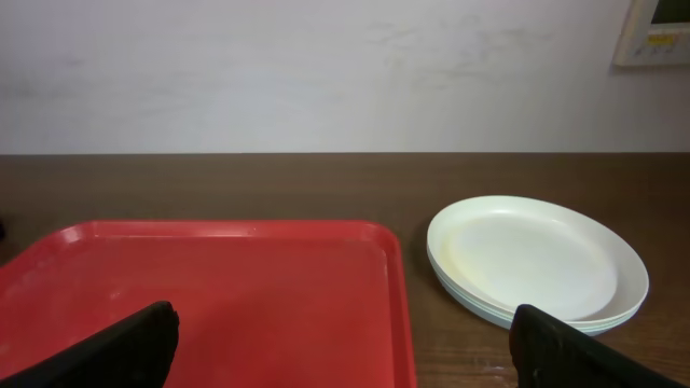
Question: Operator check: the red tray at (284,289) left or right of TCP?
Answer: left

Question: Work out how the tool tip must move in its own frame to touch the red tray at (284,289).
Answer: Left: 0.057 meters, down: 0.153 meters and forward: 0.196 meters

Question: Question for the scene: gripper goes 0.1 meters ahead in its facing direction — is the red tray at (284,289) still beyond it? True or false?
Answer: True

